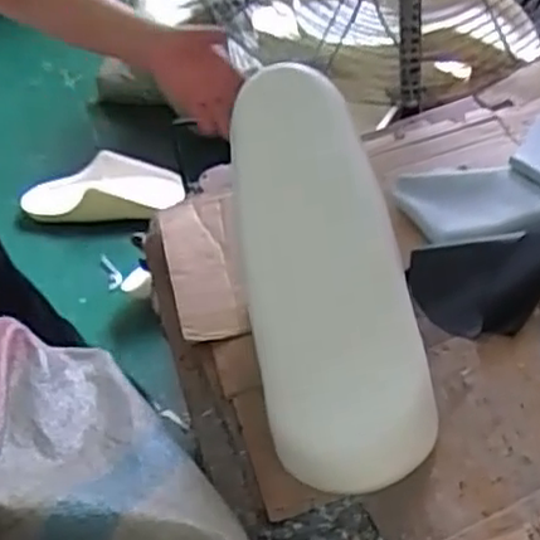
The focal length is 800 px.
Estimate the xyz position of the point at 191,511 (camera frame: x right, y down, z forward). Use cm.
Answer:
(-7.2, 22.4, 73.9)

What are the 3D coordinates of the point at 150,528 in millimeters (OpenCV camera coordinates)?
(-105, 229, 710)

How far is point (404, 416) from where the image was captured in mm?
734

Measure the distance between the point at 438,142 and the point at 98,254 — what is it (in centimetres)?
131.2

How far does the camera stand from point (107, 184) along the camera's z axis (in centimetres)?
245.2

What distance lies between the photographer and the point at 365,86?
133.4cm

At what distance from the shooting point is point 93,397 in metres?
0.915

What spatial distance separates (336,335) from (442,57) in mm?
682

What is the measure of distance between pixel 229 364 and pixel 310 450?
189 millimetres

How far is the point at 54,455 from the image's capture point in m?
0.814

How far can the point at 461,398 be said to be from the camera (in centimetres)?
79.9

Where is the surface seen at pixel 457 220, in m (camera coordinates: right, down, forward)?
(0.223, -0.058, 0.942)

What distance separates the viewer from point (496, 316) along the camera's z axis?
33.30 inches

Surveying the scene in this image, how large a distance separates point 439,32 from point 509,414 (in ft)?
2.407

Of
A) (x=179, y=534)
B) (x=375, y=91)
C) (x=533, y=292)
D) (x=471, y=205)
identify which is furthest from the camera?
(x=375, y=91)

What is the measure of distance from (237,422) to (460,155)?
468mm

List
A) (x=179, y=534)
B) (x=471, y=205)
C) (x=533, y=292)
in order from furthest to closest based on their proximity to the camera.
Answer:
(x=471, y=205) > (x=533, y=292) > (x=179, y=534)

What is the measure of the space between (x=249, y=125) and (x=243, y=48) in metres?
1.121

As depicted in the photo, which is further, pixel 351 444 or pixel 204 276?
pixel 204 276

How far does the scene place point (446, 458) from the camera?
0.754m

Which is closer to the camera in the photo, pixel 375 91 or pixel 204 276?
pixel 204 276

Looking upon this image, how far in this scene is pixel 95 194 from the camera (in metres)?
2.448

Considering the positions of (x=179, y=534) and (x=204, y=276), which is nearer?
(x=179, y=534)
